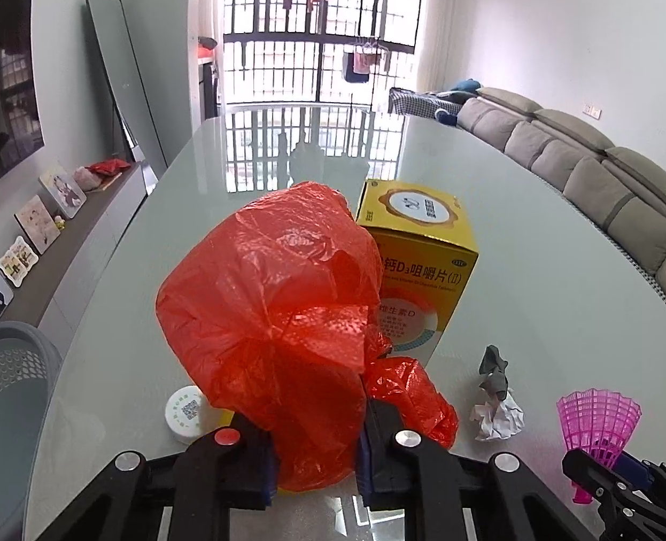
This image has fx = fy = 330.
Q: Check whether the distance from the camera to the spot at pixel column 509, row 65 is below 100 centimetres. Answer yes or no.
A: No.
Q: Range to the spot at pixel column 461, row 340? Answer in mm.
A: Close to 260 millimetres.
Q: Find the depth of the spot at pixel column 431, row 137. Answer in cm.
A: I'd say 82.3 centimetres.
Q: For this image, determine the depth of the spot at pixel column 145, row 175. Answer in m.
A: That's 1.666 metres.
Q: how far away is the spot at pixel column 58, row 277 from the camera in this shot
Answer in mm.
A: Around 758 millimetres.
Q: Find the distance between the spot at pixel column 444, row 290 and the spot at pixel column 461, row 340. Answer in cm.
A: ~12.1 centimetres
